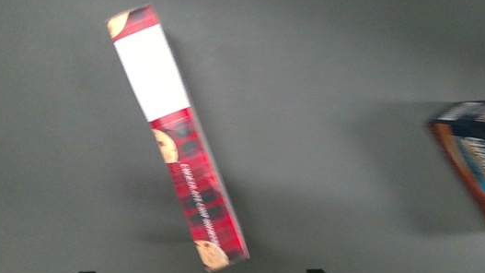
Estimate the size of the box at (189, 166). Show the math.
True span ~ 23.2 cm
Endpoints: (128, 11), (228, 265)
Span in pixels = sqrt((228 - 128)**2 + (265 - 11)**2) = 273 px
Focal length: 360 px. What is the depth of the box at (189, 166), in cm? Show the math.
Depth = focal length * true span / span in pixels = 360 * 23.2 / 273 = 30.6 cm
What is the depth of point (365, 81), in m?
0.397
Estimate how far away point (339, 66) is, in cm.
39.5
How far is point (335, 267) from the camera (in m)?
0.418
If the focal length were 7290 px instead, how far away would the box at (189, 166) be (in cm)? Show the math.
Depth = focal length * true span / span in pixels = 7290 * 23.2 / 273 = 619.5 cm
